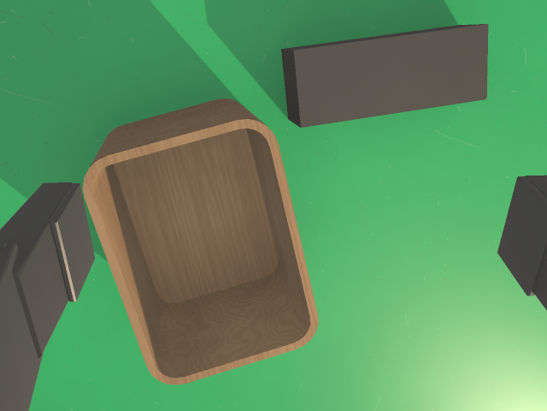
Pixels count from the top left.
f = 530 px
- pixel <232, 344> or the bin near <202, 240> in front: Pixel <232, 344>
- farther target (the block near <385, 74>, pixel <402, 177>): Pixel <402, 177>
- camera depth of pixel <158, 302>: 26.6cm
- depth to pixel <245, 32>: 24.5cm
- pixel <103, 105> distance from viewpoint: 24.2cm
